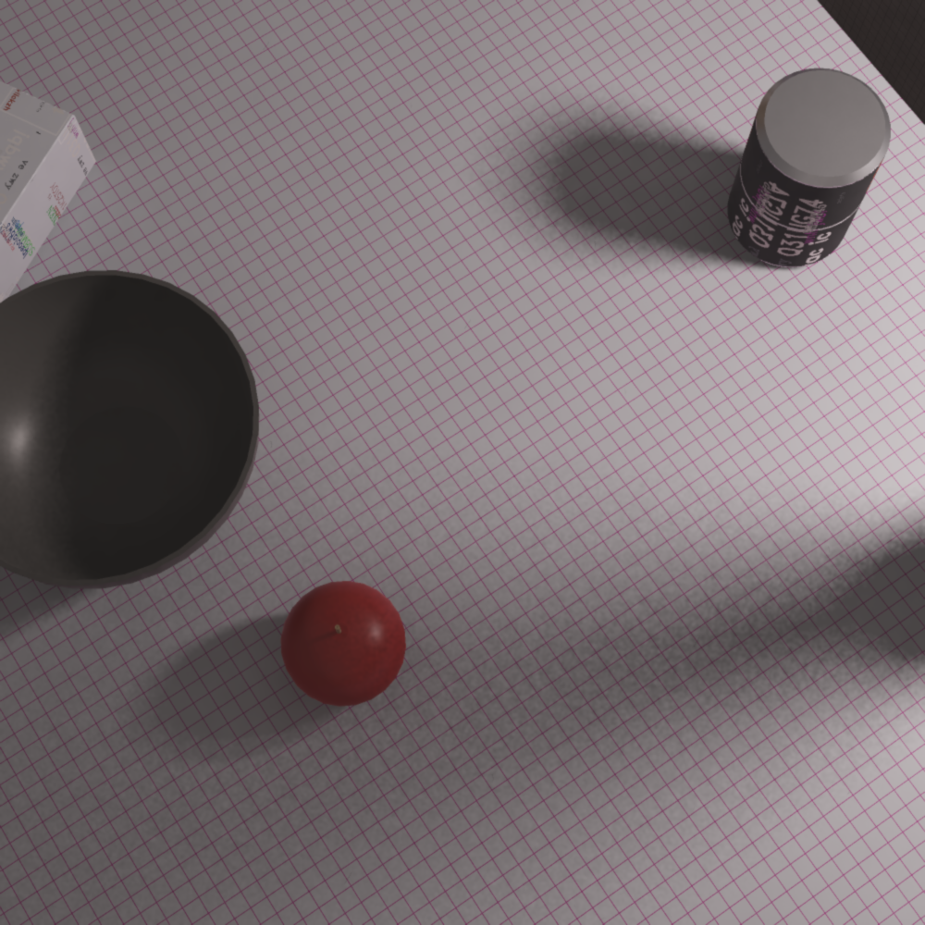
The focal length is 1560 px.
**Depth to the bowl at pixel 117,428, please. (in cm)**
91.3

**Camera-to-can at pixel 807,166 range? (in cm)**
84.4

**Which is closer: pixel 240,370, pixel 123,7?**
pixel 240,370

**Which of pixel 441,910 or pixel 805,64 is the shorter distance from the camera?**
pixel 441,910

**Pixel 138,370 is how far from the camera? (in cm)**
91.4

**Please report the distance between the lens and pixel 892,542. (in cm)**
89.2

**For this image, is pixel 94,238 less than 50cm away from the camera?**
Nope.

